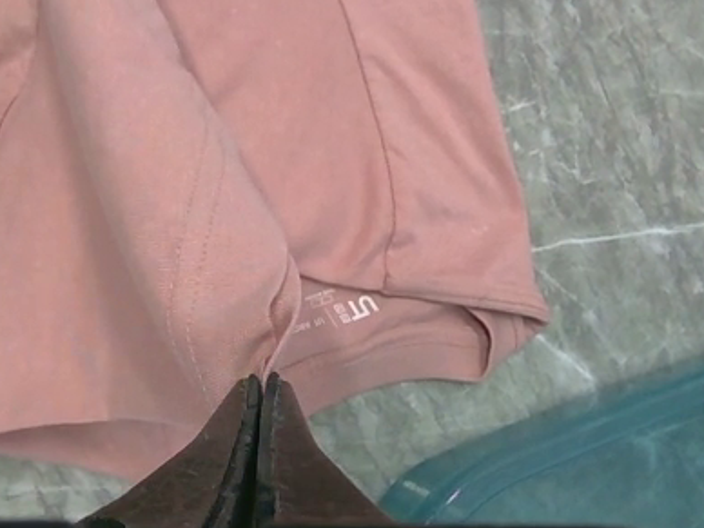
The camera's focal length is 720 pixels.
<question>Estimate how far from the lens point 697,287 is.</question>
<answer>43.5 cm</answer>
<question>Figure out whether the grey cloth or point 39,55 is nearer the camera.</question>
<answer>This image doesn't seem to have a grey cloth in it.</answer>
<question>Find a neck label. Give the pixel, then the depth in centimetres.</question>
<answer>347,318, 34.5 cm</answer>
